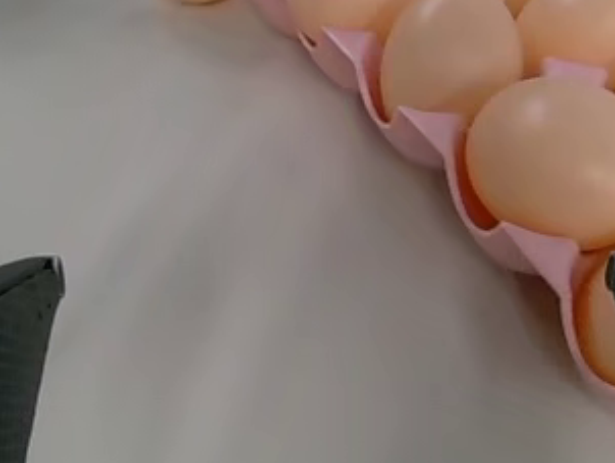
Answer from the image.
real distance point (x=569, y=23) to point (x=387, y=247)	0.084 m
estimated 3D distance, point (x=196, y=282) to point (x=312, y=200)	0.048 m
measured distance point (x=51, y=306) to point (x=239, y=349)	0.108 m
point (x=196, y=282) distance from lens	0.225 m
